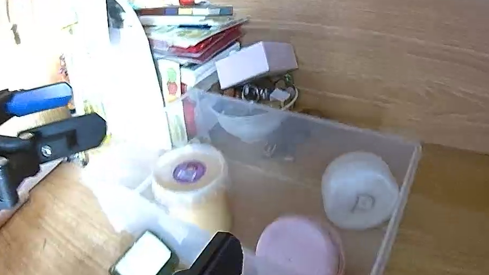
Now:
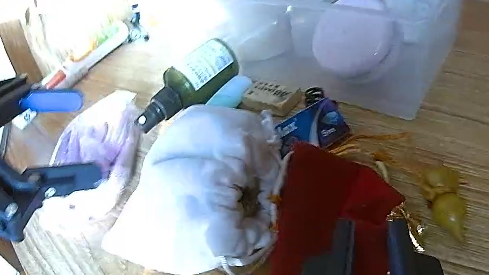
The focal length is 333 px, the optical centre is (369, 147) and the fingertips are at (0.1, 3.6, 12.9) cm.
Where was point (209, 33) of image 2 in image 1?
[142, 219]
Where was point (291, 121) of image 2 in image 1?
out of view
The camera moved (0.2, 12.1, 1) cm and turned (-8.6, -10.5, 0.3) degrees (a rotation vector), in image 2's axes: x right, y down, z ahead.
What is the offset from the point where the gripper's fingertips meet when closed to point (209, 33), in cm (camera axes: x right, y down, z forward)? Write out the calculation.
Same point in image 1: (142, 219)
Lens distortion: too large to triangulate
Depth ≈ 23.8 cm
Right of the camera ≈ -13.1 cm
Down from the camera ≈ -9.4 cm
Offset = (right, down, depth) - fingertips = (-13.1, -9.4, 23.8) - (0.1, 3.6, 12.9) = (-13.2, -13.0, 10.9) cm
Between the fingers? no
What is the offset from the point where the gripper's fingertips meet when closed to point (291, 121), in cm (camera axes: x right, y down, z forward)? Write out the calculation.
Same point in image 1: out of view, so can't triangulate
Depth ≈ 19.1 cm
Right of the camera = (x - centre x) · depth / focal length = (291 - 369) · 19.1 / 333 = -4.5 cm
Down from the camera = (y - centre y) · depth / focal length = (121 - 147) · 19.1 / 333 = -1.5 cm
Offset = (right, down, depth) - fingertips = (-4.5, -1.5, 19.1) - (0.1, 3.6, 12.9) = (-4.6, -5.1, 6.2) cm
Between the fingers? no
